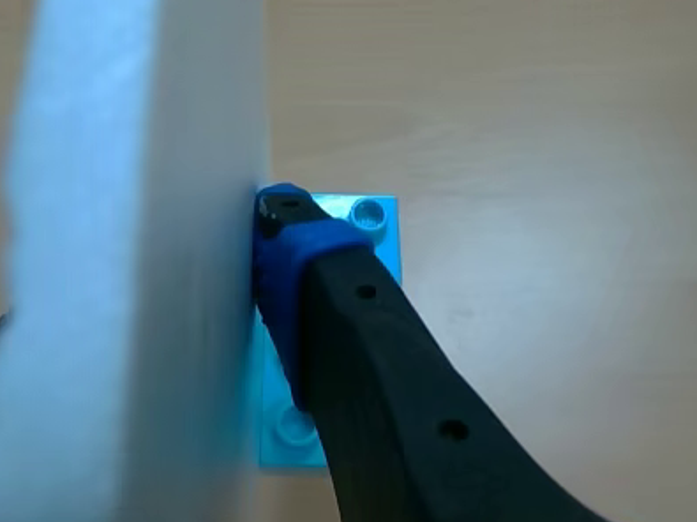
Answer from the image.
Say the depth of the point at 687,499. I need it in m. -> 0.219 m
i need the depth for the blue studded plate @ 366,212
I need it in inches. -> 10.2 in
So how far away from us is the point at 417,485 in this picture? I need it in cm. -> 6.2 cm
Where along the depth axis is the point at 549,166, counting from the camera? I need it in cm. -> 27.6 cm
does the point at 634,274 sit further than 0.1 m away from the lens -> Yes
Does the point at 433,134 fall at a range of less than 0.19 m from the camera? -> No
